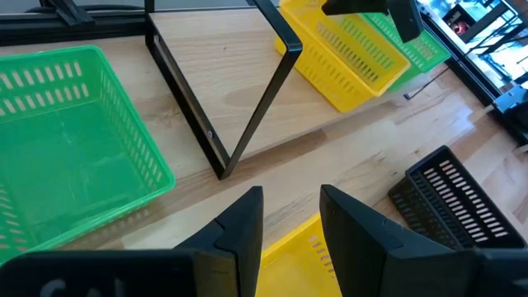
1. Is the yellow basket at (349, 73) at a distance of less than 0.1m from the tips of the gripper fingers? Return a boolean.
false
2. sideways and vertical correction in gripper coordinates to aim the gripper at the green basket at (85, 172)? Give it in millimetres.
left by 175mm and down by 45mm
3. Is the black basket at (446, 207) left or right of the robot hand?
right
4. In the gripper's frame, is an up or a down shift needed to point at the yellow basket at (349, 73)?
up
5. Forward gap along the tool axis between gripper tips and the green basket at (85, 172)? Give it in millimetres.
123mm
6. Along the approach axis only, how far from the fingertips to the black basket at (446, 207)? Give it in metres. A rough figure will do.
0.24m
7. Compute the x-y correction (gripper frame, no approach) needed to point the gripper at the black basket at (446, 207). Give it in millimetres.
right by 252mm and down by 154mm
